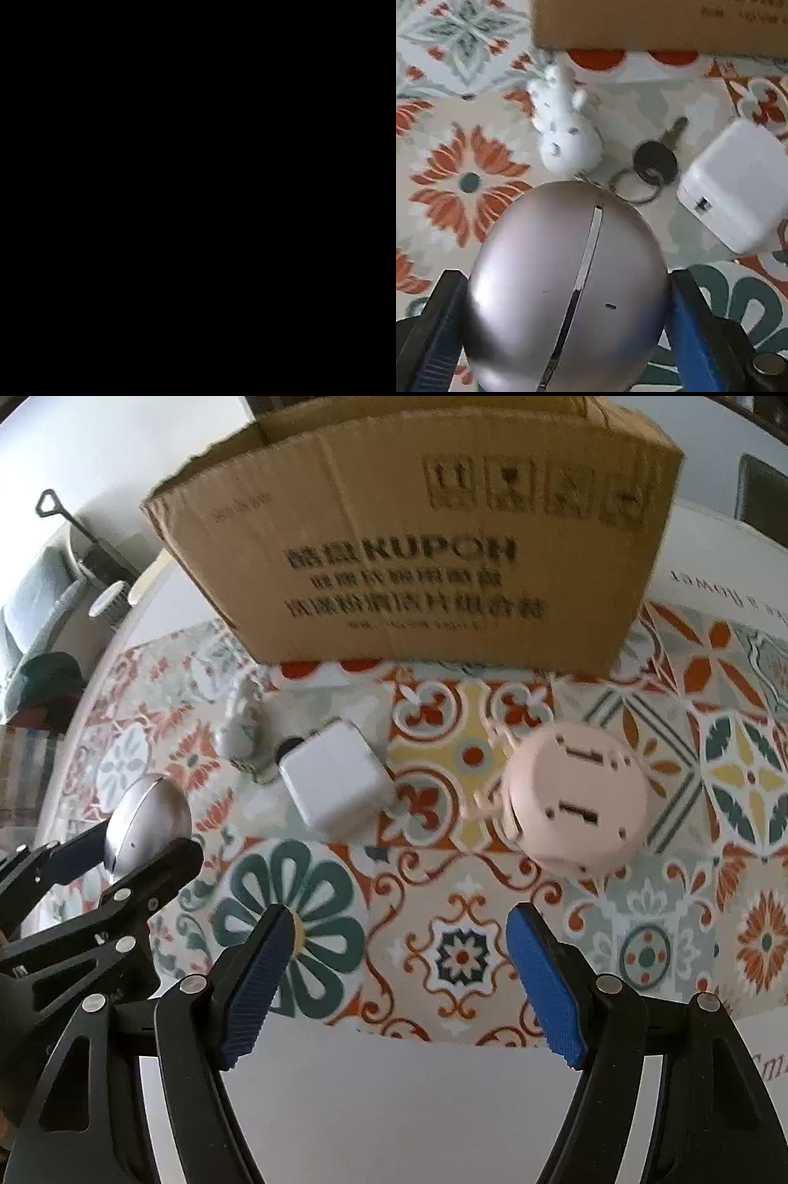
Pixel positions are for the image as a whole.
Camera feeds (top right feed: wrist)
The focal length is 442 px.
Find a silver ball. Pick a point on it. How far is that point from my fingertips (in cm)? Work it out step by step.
Where the fingertips would meet: at (564, 283), depth ~ 13.1 cm
Silver ball: at (567, 298), depth ~ 9.4 cm
Forward = object depth - fingertip depth = 9.4 - 13.1 = -3.7 cm
Right of the fingertips ~ 0.1 cm
Down from the fingertips ~ -0.6 cm
Distance = sqrt(forward**2 + right**2 + down**2) = sqrt((-3.7)**2 + 0.1**2 + (-0.6)**2) = 3.7 cm
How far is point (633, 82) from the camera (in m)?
0.223
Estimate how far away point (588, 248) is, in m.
0.100
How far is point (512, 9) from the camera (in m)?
0.246
